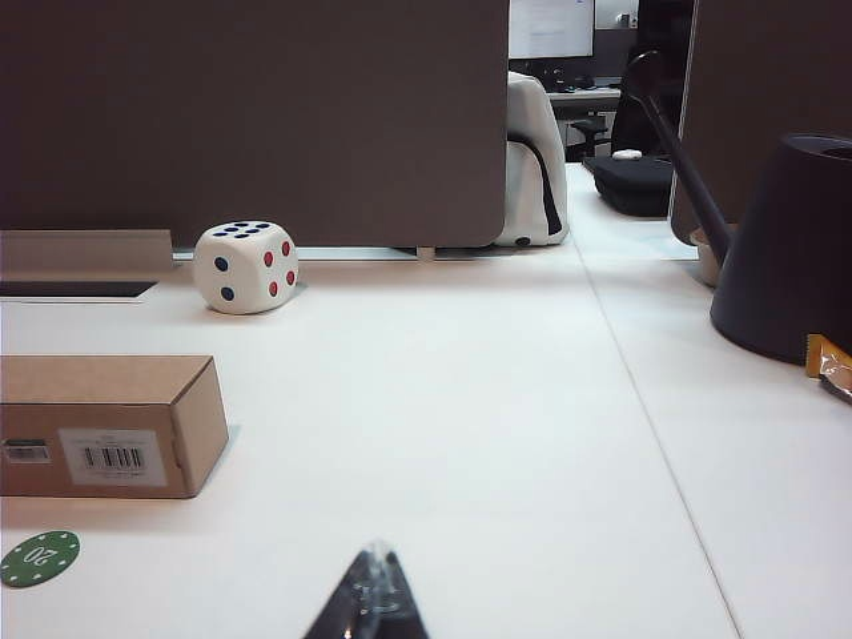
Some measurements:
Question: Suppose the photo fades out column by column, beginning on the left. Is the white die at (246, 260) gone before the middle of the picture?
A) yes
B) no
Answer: A) yes

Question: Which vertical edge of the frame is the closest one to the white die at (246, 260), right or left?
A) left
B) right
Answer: A) left

